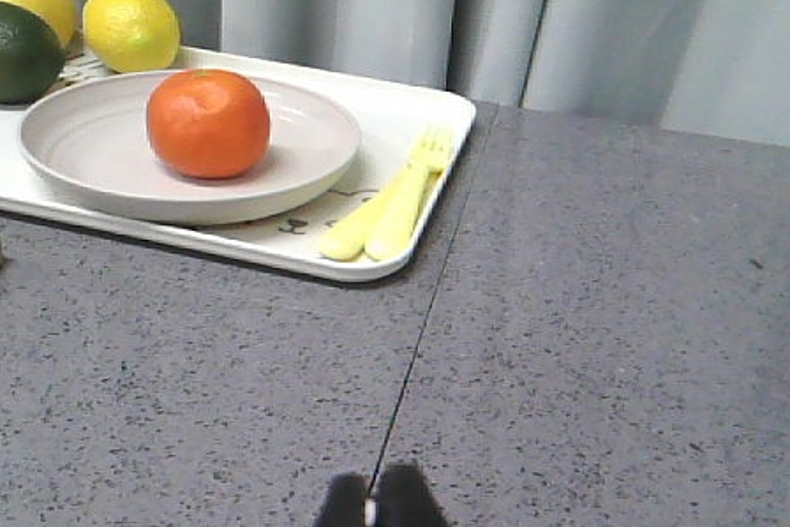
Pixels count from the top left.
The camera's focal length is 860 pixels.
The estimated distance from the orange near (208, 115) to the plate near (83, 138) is 11.3 centimetres.
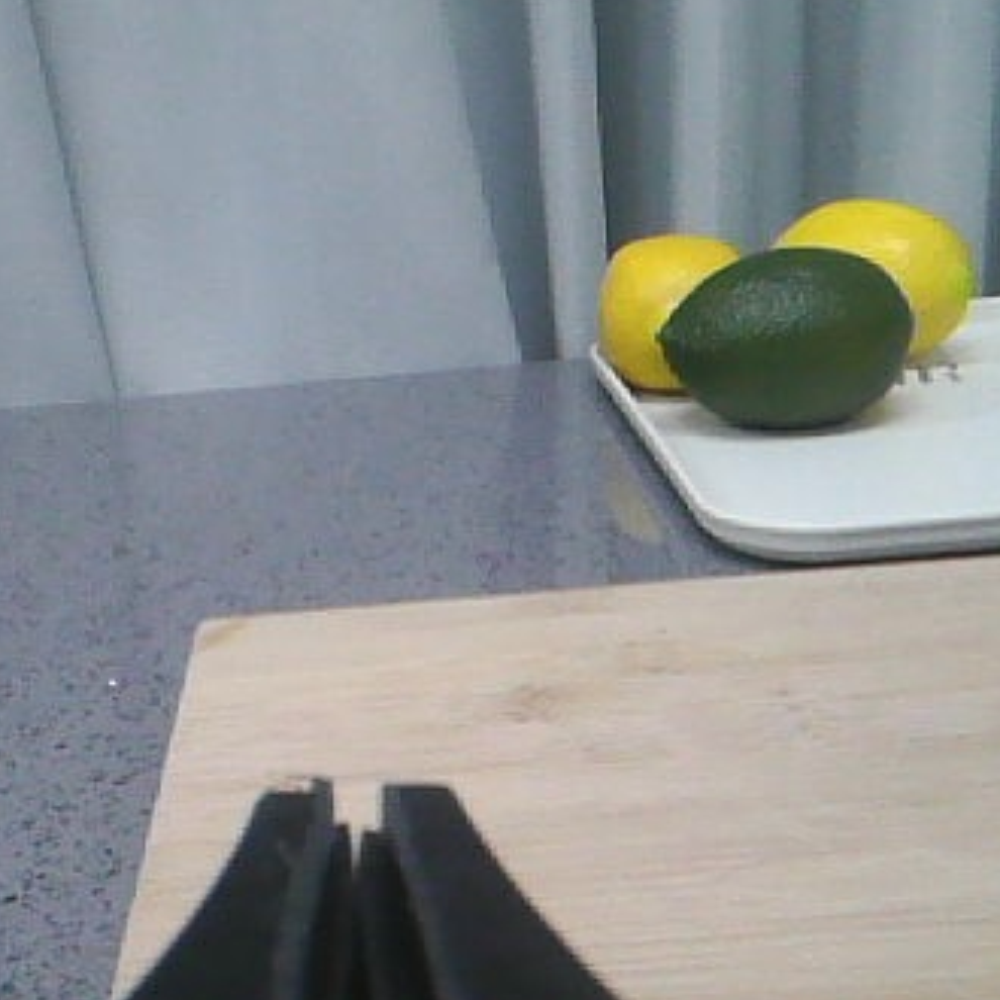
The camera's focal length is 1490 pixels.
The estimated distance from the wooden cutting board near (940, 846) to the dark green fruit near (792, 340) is 28.7 centimetres.
